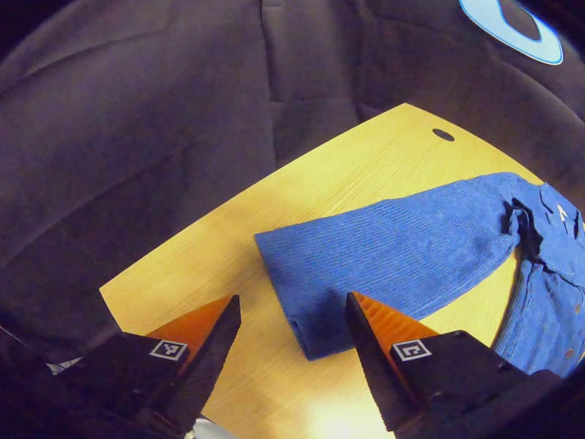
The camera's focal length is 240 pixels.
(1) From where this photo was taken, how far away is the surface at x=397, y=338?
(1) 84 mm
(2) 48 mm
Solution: (1)
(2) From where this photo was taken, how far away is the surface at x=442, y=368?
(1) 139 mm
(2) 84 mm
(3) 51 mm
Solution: (3)
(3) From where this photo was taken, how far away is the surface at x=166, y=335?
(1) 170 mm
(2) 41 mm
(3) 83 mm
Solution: (3)
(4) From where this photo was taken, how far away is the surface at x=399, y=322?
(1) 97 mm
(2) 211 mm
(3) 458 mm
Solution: (1)
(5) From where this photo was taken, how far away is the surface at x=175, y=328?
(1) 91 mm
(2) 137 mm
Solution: (1)
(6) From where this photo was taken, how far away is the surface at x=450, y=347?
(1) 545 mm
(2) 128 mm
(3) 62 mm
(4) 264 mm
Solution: (3)
